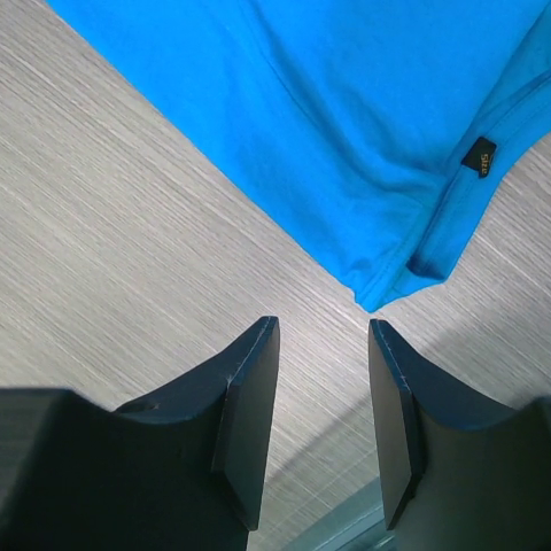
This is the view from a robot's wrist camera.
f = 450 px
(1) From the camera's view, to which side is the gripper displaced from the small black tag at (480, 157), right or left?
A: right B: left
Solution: B: left
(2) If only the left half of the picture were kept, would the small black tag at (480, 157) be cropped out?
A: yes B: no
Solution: A: yes
